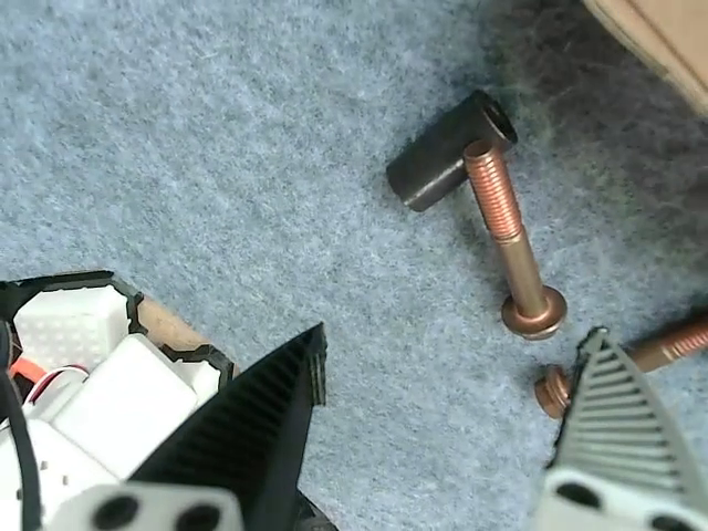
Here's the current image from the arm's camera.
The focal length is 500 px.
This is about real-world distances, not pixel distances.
[request] How far is the spot at (4,63) to the spot at (304,185)? Round it.
[reply] About 0.12 m
[request] I want to know how far the spot at (4,63) is from the camera. Round it.
[reply] About 0.18 m
[request] depth check: the spot at (627,170) vs the spot at (272,416), which is farther
[reply] The spot at (627,170)
